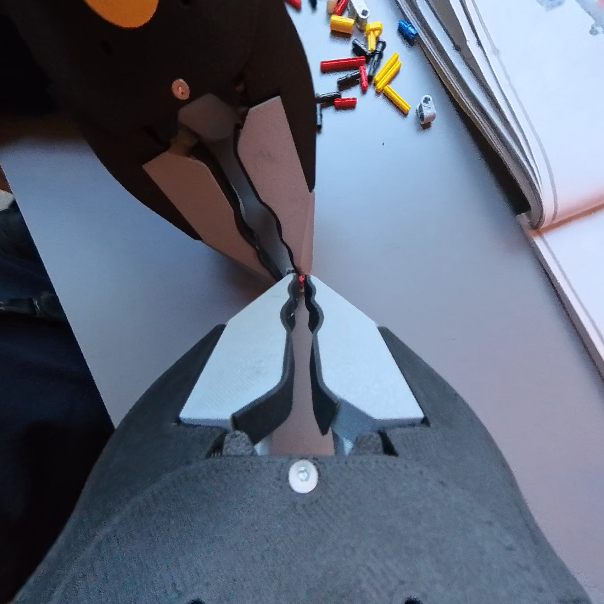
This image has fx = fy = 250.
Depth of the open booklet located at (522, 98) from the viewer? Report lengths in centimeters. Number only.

15.1

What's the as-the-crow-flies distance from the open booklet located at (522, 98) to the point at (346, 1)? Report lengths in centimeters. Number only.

13.7

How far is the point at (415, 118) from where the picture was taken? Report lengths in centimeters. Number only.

17.7

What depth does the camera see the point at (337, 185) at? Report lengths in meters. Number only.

0.181

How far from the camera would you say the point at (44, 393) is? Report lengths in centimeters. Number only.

20.3

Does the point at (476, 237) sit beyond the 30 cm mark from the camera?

no

